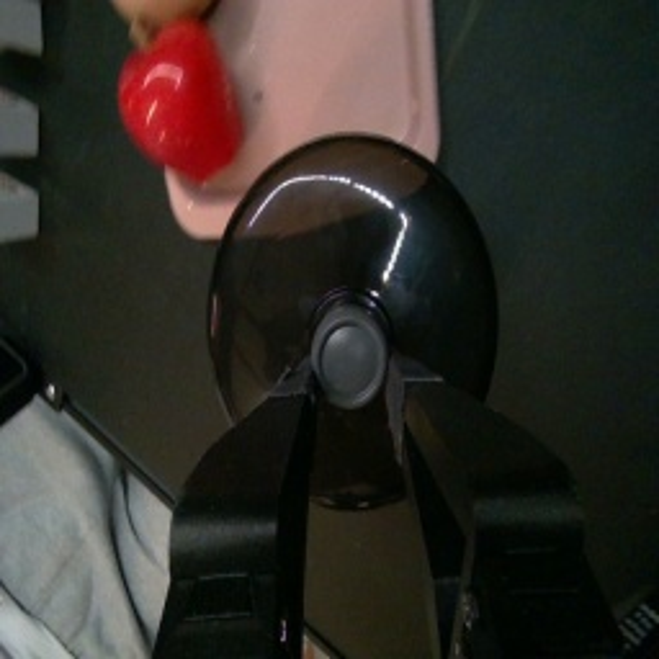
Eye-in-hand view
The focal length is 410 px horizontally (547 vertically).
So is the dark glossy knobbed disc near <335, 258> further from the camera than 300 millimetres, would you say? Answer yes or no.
No

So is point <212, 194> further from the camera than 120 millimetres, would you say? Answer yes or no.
Yes

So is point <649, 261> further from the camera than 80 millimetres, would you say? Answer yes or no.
Yes

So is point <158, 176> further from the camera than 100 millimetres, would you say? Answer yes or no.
Yes

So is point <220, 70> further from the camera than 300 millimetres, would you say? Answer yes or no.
No

